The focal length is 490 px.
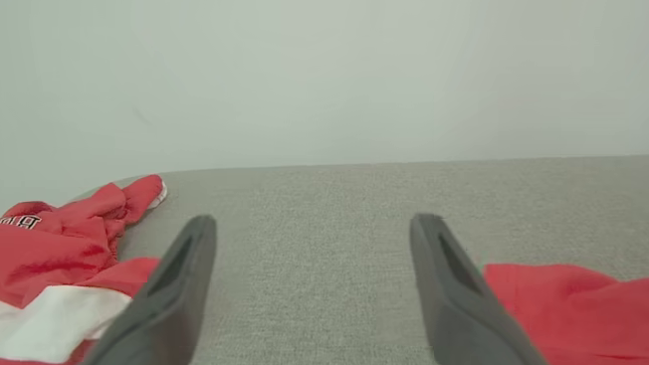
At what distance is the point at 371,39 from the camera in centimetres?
59.7

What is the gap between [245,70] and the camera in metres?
0.622

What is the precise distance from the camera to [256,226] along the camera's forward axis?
0.379 meters

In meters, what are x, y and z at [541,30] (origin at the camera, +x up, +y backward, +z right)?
(0.176, -0.579, 0.252)

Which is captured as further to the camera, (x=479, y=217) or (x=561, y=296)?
(x=479, y=217)

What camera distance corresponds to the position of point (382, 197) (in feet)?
1.326

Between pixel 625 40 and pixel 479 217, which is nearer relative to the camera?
pixel 479 217

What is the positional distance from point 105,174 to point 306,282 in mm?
503

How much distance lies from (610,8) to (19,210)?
0.635m

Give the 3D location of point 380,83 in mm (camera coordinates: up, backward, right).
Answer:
(123, -616, 69)

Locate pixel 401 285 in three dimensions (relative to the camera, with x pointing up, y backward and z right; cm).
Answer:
(-6.4, -29.4, 4.7)

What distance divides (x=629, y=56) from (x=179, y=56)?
546 mm

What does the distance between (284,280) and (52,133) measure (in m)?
0.535

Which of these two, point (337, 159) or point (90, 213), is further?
point (337, 159)

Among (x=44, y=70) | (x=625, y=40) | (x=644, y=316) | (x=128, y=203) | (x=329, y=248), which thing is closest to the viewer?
(x=644, y=316)

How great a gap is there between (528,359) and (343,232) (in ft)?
0.938

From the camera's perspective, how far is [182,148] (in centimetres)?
67.2

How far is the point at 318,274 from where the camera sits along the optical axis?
31.2 centimetres

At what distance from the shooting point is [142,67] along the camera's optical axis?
63.0cm

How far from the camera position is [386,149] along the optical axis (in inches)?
25.57

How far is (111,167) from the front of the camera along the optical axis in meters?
0.692

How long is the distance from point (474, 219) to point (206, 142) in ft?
1.376

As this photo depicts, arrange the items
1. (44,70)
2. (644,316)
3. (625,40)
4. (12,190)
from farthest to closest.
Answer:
(12,190), (44,70), (625,40), (644,316)
